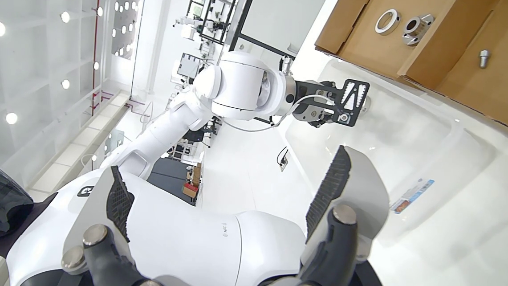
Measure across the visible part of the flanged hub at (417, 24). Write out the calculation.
True size ≈ 5.4 cm
Endpoints: (405, 43), (425, 14)
Apparent size = √((425 - 405)² + (43 - 14)²) = 35 px
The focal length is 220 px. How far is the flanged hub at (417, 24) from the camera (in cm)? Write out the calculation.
Depth = focal length · true size / apparent size = 220 · 5.4 / 35 = 33.9 cm
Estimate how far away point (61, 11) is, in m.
4.778
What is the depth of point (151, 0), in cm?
587.4
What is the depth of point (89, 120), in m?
6.548
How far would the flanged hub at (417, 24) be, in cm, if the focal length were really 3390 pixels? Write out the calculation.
Depth = focal length · true size / apparent size = 3390 · 5.4 / 35 = 523.0 cm
